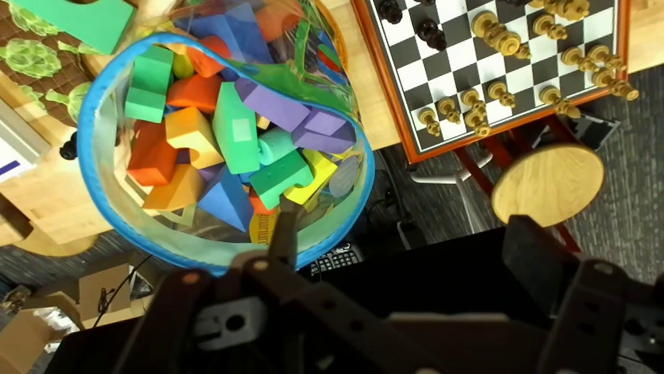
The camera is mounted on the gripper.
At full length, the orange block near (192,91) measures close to 51mm.
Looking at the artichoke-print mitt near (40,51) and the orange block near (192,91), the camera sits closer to the orange block.
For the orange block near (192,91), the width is 36mm.
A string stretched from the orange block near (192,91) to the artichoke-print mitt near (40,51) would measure 309mm.
